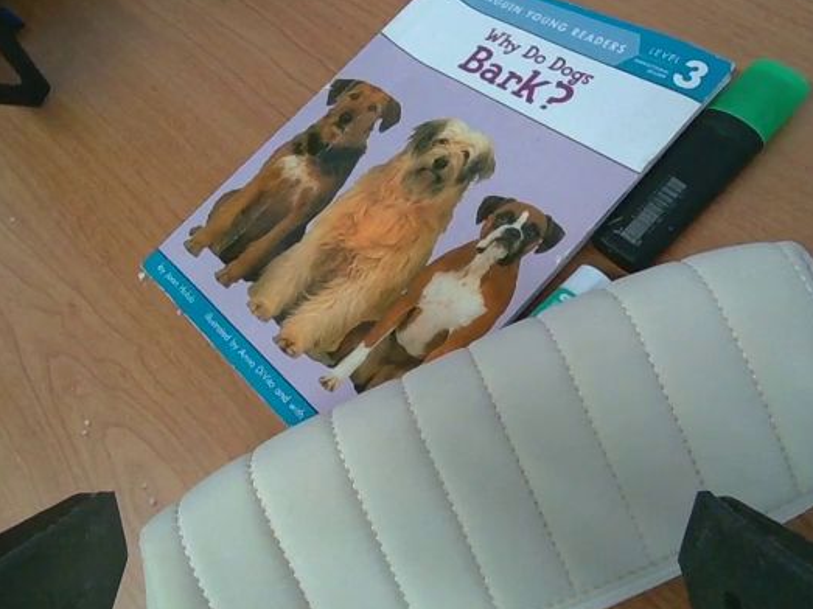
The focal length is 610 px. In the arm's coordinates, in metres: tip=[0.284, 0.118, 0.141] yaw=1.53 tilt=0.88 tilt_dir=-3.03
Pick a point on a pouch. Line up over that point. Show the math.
Pouch: at (519, 473)
Going straight down, the gripper lands at: (457, 555)
Offset right in the picture: about 0.019 m
Offset up in the picture: about 0.022 m
Picture right, in the arm's axes = (cos(yaw), sin(yaw)) = (cos(1.53), sin(1.53)) = (0.041, 0.999)
Picture up, in the arm's axes = (-sin(yaw), cos(yaw)) = (-0.999, 0.041)
Move = offset right * picture right + offset up * picture up = 0.019 * (0.041, 0.999) + 0.022 * (-0.999, 0.041) = (-0.021, 0.020) m
Target = tip + move = (0.284, 0.118) + (-0.021, 0.020) = (0.263, 0.138) m
Distance to move = sqrt((-0.021)^2 + 0.020^2) = 0.029 m
Already lined up (within 0.02 m)? 0.029 >= 0.02, so no
